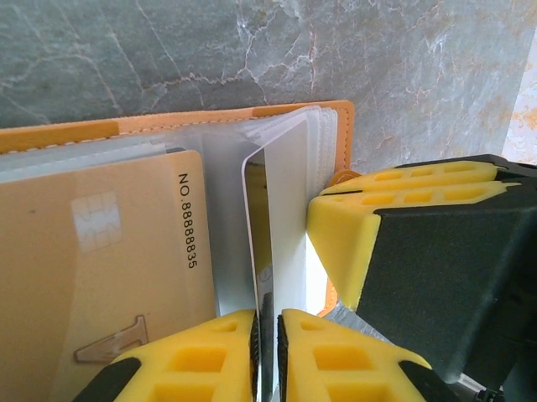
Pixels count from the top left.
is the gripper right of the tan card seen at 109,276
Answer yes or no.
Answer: Yes.
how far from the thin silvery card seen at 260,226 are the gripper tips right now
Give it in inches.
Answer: About 1.2 in.
